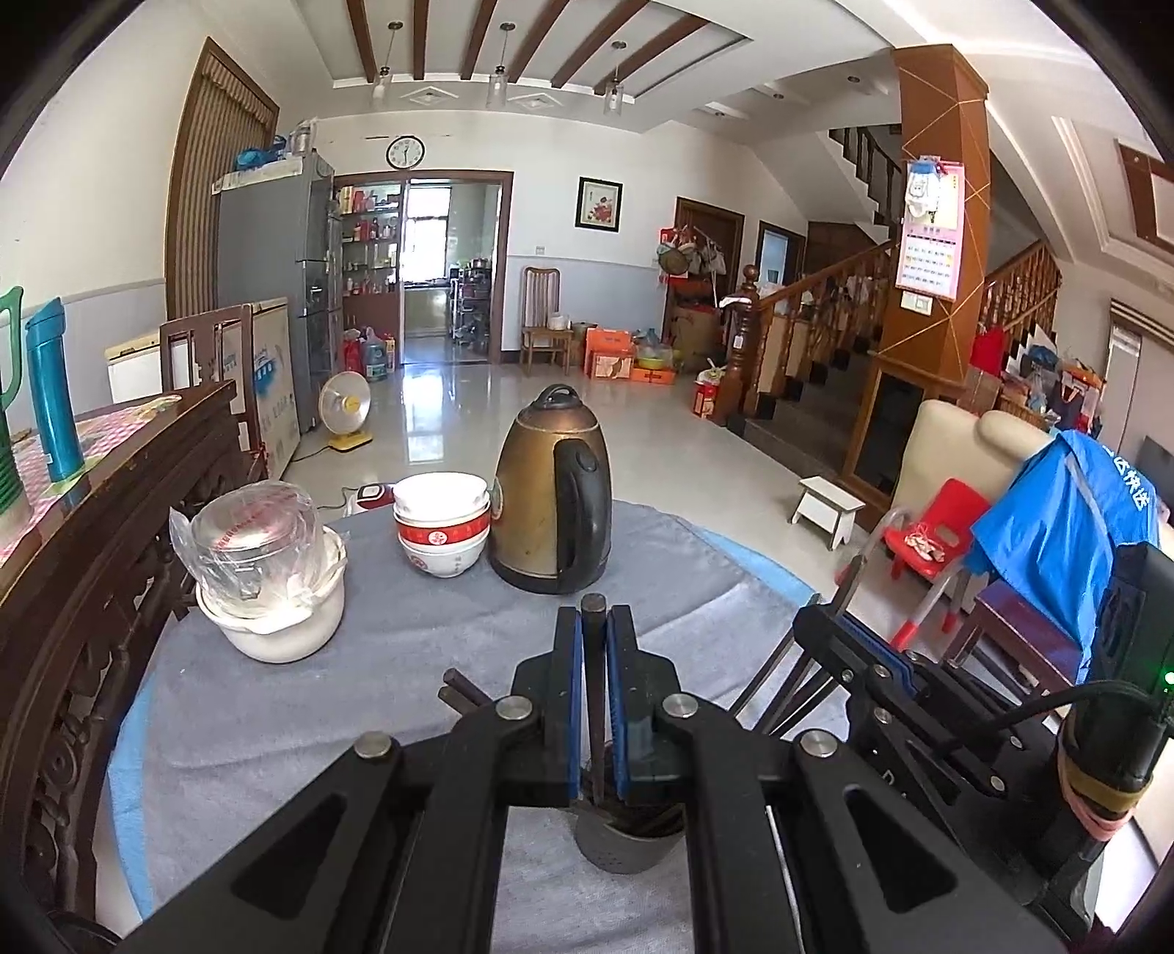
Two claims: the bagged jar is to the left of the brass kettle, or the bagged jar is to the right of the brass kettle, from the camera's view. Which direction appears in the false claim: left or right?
right
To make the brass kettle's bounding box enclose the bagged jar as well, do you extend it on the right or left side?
left
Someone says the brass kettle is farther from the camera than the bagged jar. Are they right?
yes
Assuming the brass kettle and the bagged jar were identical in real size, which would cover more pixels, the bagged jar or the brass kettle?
the bagged jar
